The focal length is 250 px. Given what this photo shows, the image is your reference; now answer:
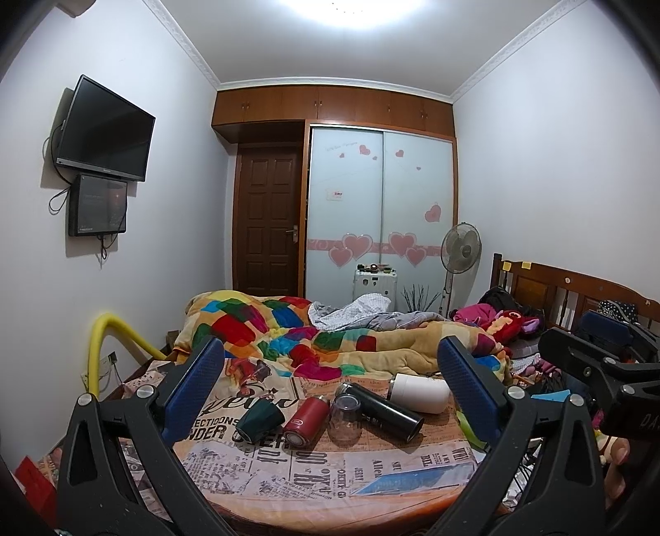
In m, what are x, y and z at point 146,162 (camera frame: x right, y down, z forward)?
(-1.163, -0.654, 1.186)

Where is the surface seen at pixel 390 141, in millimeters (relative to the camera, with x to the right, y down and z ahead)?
(592, -1246, 2272)

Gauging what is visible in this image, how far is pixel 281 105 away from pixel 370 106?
90.3 centimetres

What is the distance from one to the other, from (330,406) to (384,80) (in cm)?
275.0

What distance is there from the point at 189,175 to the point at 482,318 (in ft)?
8.389

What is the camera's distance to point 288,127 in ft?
7.705

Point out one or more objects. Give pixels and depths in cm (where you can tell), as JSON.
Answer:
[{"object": "red flask", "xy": [305, 421], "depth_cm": 42.0}, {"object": "clear glass cup", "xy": [345, 417]}, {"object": "black flask", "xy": [382, 410], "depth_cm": 45.1}, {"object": "newspaper-print cloth", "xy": [330, 470], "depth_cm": 35.0}]

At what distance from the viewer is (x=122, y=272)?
3.768 ft

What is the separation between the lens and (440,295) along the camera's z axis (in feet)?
7.788

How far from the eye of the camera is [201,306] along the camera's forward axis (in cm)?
107.0

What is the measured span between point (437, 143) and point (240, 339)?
2552mm

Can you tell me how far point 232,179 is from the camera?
287.9 cm

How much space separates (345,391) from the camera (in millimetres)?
521

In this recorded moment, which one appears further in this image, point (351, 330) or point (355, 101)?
point (355, 101)

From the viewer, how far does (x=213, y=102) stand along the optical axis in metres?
2.078

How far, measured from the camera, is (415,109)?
218.7 centimetres

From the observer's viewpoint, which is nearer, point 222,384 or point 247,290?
point 222,384

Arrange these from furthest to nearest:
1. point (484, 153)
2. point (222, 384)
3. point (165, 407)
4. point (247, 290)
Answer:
point (247, 290) > point (484, 153) > point (222, 384) > point (165, 407)
